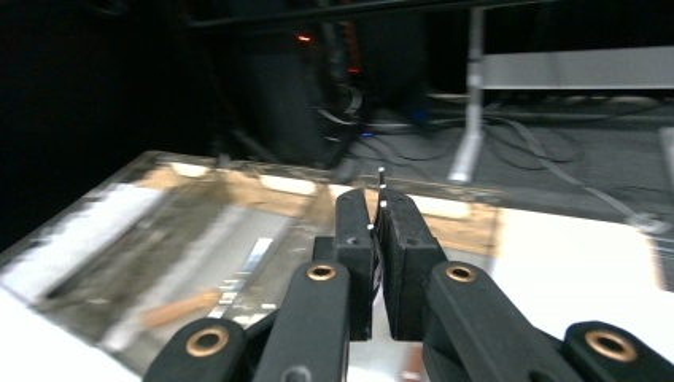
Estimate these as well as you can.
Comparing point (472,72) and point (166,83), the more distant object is point (472,72).
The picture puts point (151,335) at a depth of 1.2 ft.
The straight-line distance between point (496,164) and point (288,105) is 3.1 ft.
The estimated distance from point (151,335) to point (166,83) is 3.5 ft.
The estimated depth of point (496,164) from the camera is 4.9 ft.
